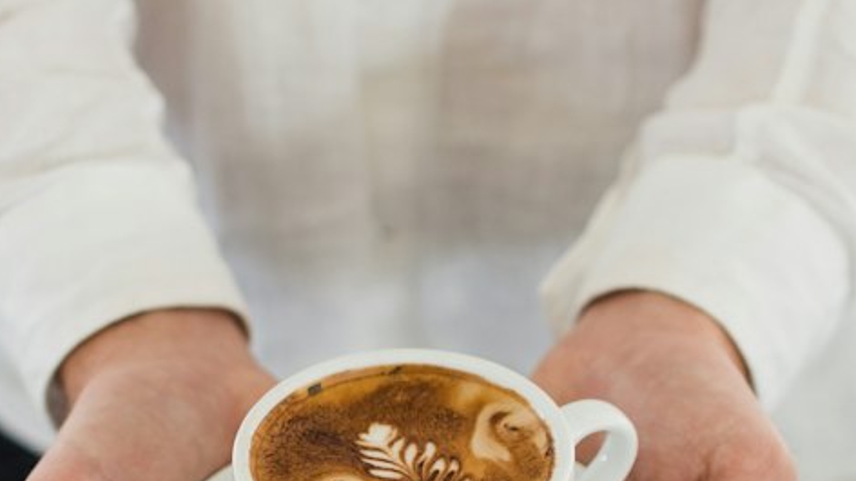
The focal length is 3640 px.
Relative to the camera, the shirt cuff at [715, 258] sits at a depth of one hundred eleven centimetres.
